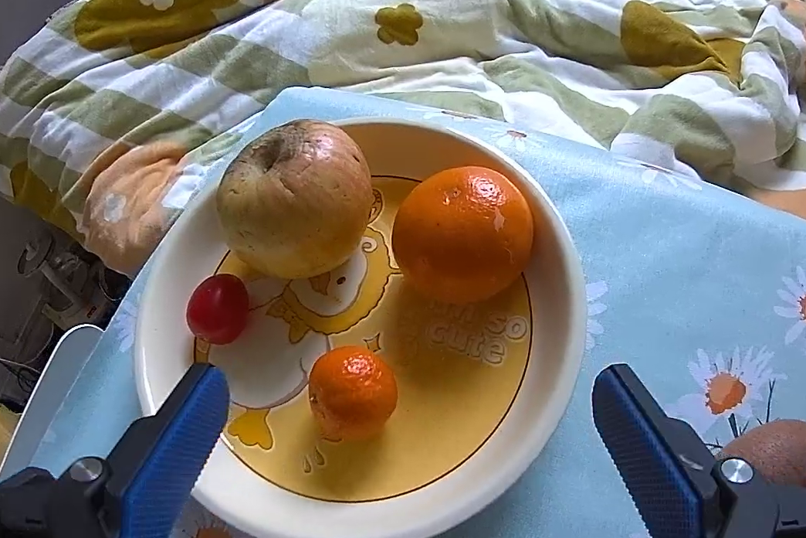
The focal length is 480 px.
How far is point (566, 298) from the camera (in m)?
0.17
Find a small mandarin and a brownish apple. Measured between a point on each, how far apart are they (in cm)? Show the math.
Small mandarin: pixel (353, 393), depth ≈ 16.2 cm
Brownish apple: pixel (294, 198), depth ≈ 17.9 cm
Offset across the image ≈ 7.5 cm
Depth offset = 17.9 − 16.2 = 1.7 cm
Distance = √(offset across the image² + depth offset²) = √(7.5² + 1.7²) = 7.7 cm
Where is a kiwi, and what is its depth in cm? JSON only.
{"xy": [777, 453], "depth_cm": 12.5}
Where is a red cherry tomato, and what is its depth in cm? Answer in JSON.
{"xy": [217, 308], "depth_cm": 20.3}
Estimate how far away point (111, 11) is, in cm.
63.1
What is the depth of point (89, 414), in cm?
21.0
